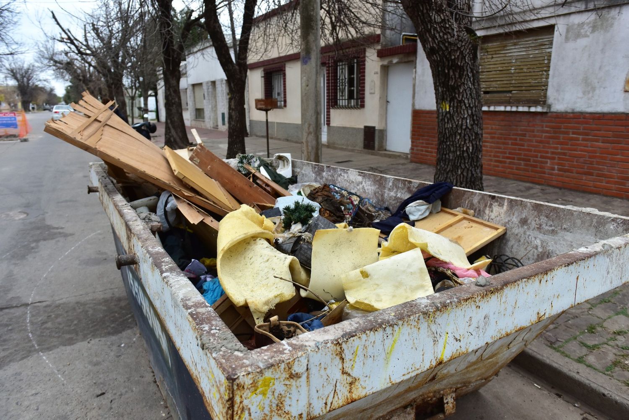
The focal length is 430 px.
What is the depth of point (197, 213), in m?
3.092
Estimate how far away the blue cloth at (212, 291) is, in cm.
235.0
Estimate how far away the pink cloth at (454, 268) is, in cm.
224.8
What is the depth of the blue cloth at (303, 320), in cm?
184.4
